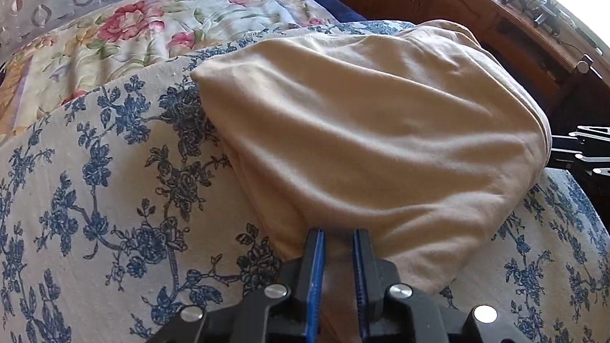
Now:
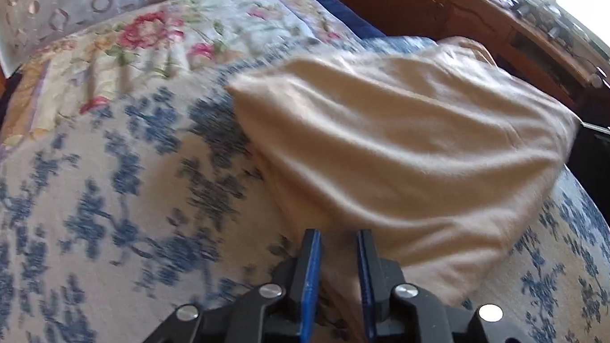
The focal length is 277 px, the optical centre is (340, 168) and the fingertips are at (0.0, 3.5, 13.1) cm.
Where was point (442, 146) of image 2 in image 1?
[416, 128]
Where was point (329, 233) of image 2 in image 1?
[295, 220]
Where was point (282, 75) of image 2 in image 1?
[249, 58]
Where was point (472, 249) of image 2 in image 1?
[450, 237]
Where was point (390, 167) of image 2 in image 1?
[359, 151]
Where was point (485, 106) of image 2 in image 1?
[462, 85]
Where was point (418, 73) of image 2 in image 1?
[393, 52]
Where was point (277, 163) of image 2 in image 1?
[240, 148]
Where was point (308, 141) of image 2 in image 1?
[272, 125]
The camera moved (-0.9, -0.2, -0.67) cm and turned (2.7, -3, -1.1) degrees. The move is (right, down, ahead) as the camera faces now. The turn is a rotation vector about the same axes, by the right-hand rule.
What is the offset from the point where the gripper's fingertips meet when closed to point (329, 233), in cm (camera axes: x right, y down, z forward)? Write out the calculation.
Same point in image 1: (295, 220)
Lens distortion: small
Corrected for the turn = (295, 220) rotated by (-2.7, 3, 1.1) degrees = (308, 232)
Shift in x = 308 - 329 = -21 px
Pixels from centre = 308 - 340 = -32 px
Depth = (focal length * move right - pixels from centre * move ahead) / shift = (277 * (-0.9) - (-32) * (-0.67)) / (-21) = (-249.3 - 21.44) / (-21) = -270.74 / (-21) = 12.9 cm
Right of the camera = (x - centre x) * depth / focal length = (329 - 340) * 12.9 / 277 = -0.5 cm
Down from the camera = (y - centre y) * depth / focal length = (233 - 168) * 12.9 / 277 = 3.0 cm
From the fingertips = (right, down, depth) - fingertips = (-0.5, 3.0, 12.9) - (0.0, 3.5, 13.1) = (-0.5, -0.5, -0.2) cm
Would the fingertips close on that exact spot? yes
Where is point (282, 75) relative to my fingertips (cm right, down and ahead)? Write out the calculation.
Same point in image 1: (249, 58)
Lens distortion: too large to triangulate
Depth by eye ≈ 16.4 cm
Right of the camera ≈ -3.6 cm
Down from the camera ≈ -5.8 cm
From the fingertips = (right, down, depth) - fingertips = (-3.6, -5.8, 16.4) - (0.0, 3.5, 13.1) = (-3.6, -9.3, 3.3) cm
Would the fingertips close on that exact spot? no
